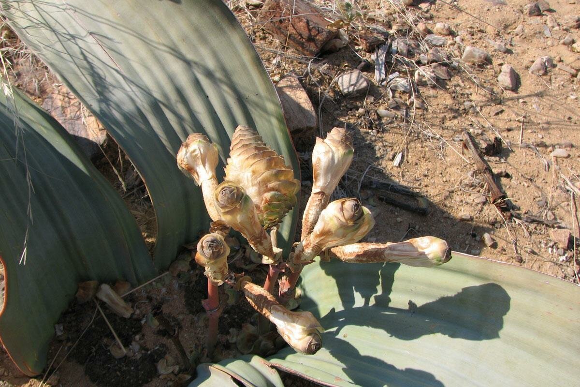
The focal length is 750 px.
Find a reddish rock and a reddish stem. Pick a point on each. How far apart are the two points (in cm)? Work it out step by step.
Reddish rock: at (296, 105), depth ≈ 64.9 cm
Reddish stem: at (212, 316), depth ≈ 46.4 cm
Offset in the image plane ≈ 16.2 cm
Depth offset = 64.9 - 46.4 = 18.5 cm
Distance = sqrt(offset in the image plane^2 + depth offset^2) = sqrt(16.2^2 + 18.5^2) = 24.6 cm
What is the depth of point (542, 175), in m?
0.682
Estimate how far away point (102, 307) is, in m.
0.529
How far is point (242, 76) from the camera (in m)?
0.533
